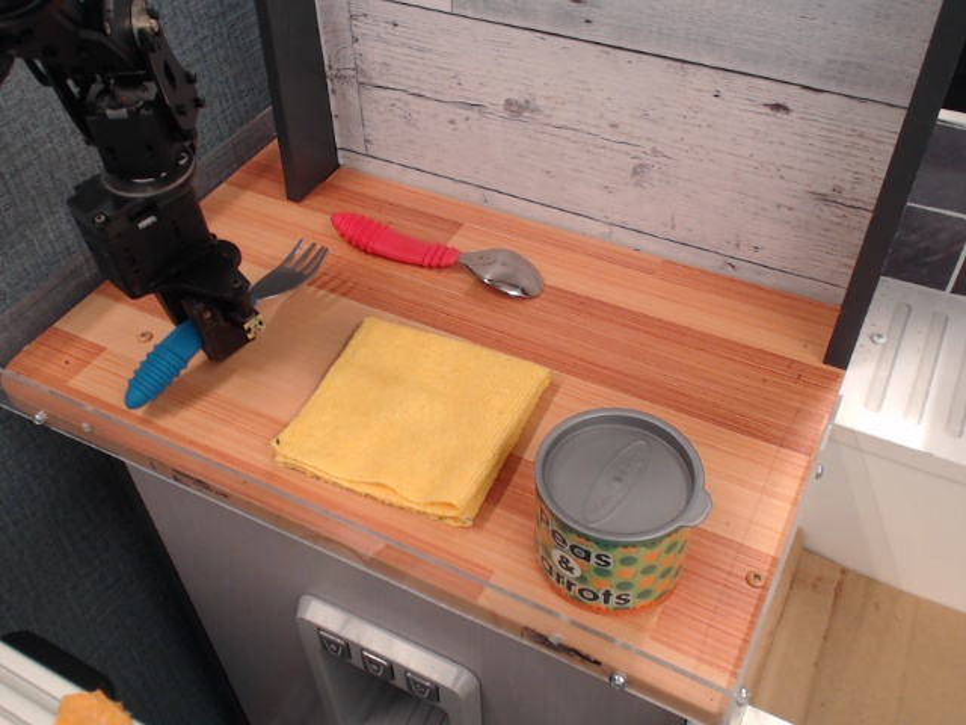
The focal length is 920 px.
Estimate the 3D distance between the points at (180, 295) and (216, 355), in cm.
4.0
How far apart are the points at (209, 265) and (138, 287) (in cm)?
3.3
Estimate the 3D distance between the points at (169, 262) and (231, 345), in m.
0.064
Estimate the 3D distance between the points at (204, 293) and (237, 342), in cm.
4.6
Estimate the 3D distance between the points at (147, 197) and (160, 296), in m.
0.084
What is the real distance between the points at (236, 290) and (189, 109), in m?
0.080
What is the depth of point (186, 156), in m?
0.405
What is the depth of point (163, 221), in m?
0.407
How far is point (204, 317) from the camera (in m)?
0.435
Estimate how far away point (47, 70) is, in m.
0.354
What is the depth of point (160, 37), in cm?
36.5
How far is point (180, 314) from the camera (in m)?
0.480
